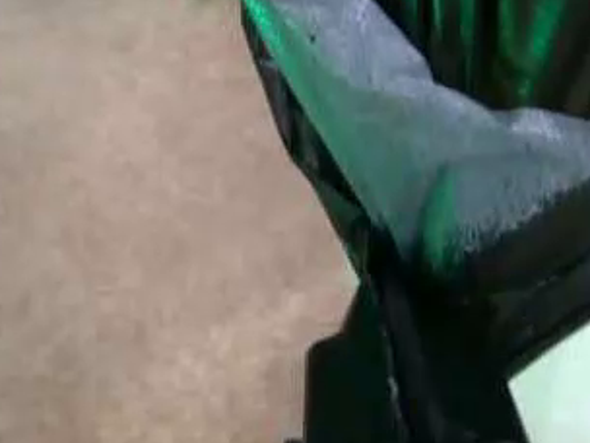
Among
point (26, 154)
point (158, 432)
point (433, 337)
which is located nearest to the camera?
point (433, 337)

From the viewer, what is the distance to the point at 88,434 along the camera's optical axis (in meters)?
0.351

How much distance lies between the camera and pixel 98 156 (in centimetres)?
47.2

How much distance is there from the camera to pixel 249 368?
1.224 feet

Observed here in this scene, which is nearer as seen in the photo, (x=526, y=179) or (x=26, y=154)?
(x=526, y=179)

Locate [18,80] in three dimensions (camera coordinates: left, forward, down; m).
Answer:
(0.216, 0.513, -0.081)

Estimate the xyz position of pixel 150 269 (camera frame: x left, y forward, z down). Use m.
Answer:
(0.094, 0.414, 0.024)

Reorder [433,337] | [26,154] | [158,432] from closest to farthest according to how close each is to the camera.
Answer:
[433,337], [158,432], [26,154]

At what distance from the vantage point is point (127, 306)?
1.306ft

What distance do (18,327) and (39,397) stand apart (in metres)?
0.044

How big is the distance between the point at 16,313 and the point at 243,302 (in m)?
0.141

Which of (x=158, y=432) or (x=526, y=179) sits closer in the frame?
(x=526, y=179)

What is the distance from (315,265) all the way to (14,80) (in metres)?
0.271

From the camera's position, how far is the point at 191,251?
1.389 feet

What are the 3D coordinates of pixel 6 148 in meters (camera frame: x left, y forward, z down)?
(0.209, 0.472, -0.038)

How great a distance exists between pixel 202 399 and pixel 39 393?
95mm

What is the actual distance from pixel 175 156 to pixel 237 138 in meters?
0.048

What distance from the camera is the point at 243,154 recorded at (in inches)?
18.94

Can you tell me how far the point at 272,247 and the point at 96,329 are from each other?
4.70 inches

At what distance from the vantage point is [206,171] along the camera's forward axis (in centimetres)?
46.7

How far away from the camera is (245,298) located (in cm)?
40.2

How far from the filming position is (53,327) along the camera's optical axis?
1.280 ft
